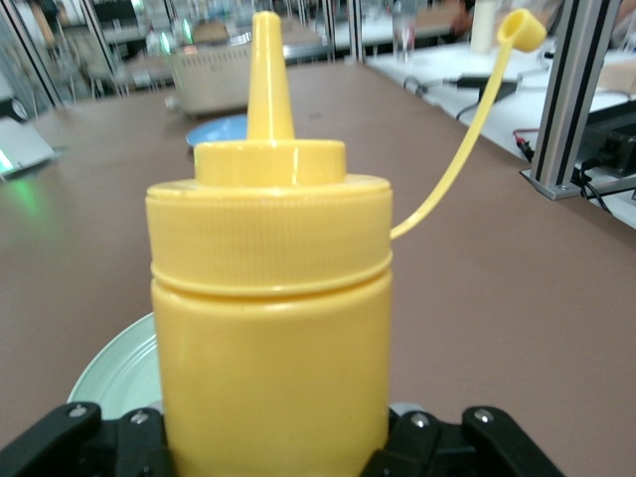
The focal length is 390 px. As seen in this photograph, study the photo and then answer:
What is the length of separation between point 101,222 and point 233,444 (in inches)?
24.89

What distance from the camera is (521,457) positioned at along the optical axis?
8.8 centimetres

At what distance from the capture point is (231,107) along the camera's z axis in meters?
1.04

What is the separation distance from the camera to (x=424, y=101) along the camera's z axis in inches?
37.59

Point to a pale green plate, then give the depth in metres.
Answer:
[109, 378], 0.336 metres

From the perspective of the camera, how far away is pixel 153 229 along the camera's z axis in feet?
0.27

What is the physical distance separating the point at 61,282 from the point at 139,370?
22.9cm

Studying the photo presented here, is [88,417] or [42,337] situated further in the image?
[42,337]

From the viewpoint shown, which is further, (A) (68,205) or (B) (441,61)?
(B) (441,61)

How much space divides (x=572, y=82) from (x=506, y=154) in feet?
0.67

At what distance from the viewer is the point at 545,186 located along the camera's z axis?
20.93 inches

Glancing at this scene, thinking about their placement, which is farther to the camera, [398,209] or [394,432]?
[398,209]

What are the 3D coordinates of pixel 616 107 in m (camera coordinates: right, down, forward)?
(0.478, -0.214, 0.615)

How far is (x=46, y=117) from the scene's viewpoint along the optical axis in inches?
51.23

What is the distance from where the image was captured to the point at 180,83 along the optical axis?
997mm

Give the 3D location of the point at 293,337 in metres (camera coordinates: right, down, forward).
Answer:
(-0.005, 0.019, 0.074)

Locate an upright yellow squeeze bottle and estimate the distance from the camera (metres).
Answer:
(268, 328), 0.073 metres

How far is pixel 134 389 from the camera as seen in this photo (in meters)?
0.33
